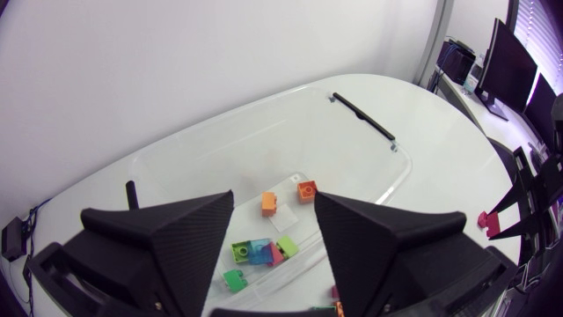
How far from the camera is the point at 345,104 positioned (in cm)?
24.9

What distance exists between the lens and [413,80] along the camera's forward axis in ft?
2.369

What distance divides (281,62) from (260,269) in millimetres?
505

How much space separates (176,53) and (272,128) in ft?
0.918

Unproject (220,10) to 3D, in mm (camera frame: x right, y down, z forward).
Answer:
(-114, -289, 351)

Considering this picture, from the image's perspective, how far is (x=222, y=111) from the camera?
53.2 centimetres

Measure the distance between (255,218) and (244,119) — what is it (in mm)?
176

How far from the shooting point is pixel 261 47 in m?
0.474

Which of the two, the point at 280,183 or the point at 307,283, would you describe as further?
the point at 280,183

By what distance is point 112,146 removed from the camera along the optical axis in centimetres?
38.4

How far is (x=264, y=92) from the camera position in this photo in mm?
574

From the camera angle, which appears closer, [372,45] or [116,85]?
[116,85]

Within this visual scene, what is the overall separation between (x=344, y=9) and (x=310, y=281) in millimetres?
721

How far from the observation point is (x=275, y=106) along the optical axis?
267 millimetres

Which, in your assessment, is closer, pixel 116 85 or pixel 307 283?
pixel 307 283

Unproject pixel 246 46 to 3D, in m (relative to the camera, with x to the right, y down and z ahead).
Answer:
(-0.065, -0.240, 0.447)

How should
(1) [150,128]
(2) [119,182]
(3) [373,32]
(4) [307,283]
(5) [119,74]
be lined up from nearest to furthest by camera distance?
(4) [307,283] < (5) [119,74] < (2) [119,182] < (1) [150,128] < (3) [373,32]

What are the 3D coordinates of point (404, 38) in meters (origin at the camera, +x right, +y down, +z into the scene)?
(0.713, -0.574, 0.801)

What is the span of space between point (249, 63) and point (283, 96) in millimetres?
273

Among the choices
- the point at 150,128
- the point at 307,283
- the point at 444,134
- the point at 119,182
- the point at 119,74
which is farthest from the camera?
the point at 444,134

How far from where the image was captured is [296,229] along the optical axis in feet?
1.015

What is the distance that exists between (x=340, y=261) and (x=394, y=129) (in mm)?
527

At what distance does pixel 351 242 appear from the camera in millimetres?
62
